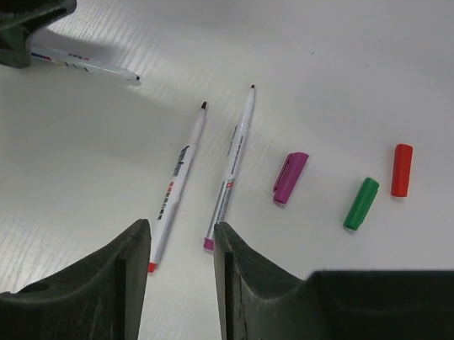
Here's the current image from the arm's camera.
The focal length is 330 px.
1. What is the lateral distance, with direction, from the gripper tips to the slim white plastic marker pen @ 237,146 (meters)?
0.035 right
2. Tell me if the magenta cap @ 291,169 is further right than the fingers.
yes
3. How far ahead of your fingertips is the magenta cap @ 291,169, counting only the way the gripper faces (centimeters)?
9.0
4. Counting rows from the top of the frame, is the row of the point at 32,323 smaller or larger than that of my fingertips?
larger
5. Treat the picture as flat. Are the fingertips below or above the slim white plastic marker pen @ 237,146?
below
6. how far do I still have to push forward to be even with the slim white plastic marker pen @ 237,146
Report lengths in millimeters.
103
